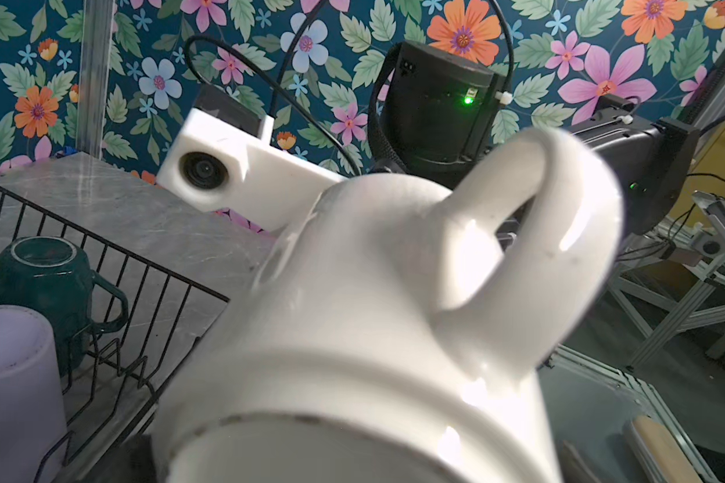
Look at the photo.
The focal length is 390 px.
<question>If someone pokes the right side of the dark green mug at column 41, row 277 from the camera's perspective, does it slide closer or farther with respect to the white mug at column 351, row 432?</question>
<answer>farther</answer>
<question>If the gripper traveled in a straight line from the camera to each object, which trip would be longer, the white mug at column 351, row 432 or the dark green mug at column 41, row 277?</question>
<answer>the dark green mug</answer>
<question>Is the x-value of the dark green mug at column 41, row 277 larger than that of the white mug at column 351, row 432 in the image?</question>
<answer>no</answer>
